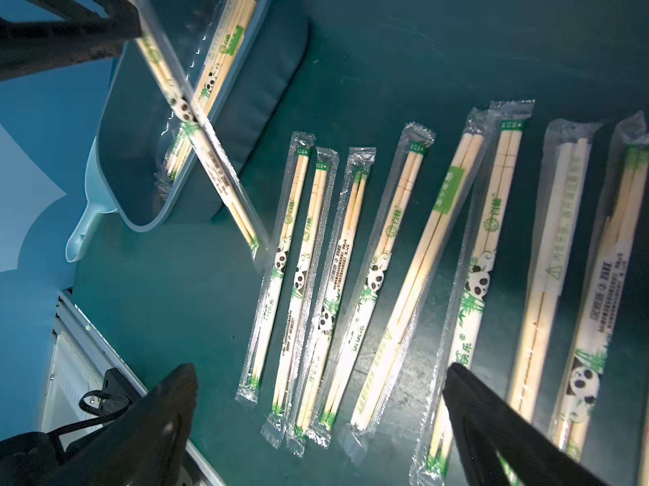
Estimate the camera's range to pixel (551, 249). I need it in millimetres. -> 151 mm
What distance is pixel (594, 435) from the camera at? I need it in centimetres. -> 14.5 cm
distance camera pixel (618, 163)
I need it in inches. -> 5.4 in
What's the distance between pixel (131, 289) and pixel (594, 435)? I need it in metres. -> 0.444 m
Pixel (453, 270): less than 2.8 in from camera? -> no
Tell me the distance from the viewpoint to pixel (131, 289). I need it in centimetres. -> 35.3 cm
